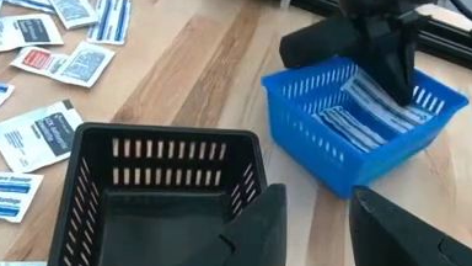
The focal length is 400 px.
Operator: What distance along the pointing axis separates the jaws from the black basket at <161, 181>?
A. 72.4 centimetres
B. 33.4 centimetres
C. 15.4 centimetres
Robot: C
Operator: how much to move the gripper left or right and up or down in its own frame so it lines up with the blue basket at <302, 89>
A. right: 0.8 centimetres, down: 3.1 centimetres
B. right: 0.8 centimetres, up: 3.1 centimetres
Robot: A
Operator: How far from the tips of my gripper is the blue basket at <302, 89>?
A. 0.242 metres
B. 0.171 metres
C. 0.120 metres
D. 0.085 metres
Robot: A
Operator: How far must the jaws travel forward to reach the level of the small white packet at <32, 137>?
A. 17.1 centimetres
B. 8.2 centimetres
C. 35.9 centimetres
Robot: A
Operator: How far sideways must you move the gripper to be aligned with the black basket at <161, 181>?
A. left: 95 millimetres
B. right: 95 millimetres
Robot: A
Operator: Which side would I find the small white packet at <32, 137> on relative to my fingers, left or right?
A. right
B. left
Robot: B
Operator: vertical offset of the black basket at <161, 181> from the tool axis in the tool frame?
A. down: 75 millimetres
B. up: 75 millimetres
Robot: A
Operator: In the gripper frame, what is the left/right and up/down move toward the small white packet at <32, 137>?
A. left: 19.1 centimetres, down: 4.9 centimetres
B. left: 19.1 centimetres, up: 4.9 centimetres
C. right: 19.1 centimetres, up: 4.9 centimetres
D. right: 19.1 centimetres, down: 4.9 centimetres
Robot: A
